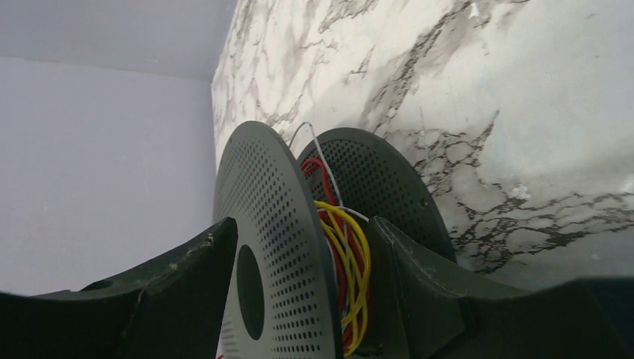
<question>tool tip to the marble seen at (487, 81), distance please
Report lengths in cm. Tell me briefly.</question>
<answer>The separation between the fingertips and the marble seen at (487, 81) measures 9.7 cm.</answer>
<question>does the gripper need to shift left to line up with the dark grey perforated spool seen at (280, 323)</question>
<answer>yes</answer>
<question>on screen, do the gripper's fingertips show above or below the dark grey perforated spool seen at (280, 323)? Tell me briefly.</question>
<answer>In the 2D image, the gripper's fingertips are above the dark grey perforated spool seen at (280, 323).</answer>
